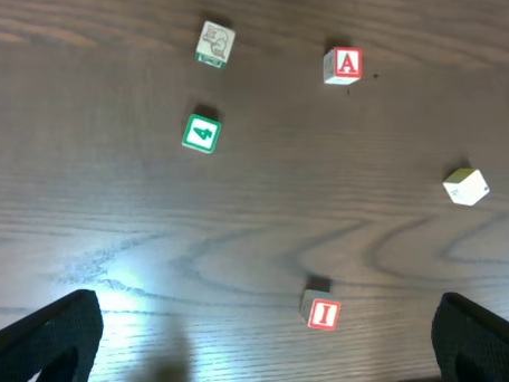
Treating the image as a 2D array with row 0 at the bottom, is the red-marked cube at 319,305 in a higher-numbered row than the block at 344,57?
no
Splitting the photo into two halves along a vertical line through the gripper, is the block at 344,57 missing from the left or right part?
left
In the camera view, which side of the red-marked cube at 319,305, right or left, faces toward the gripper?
left
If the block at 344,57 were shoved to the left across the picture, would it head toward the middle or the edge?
the middle
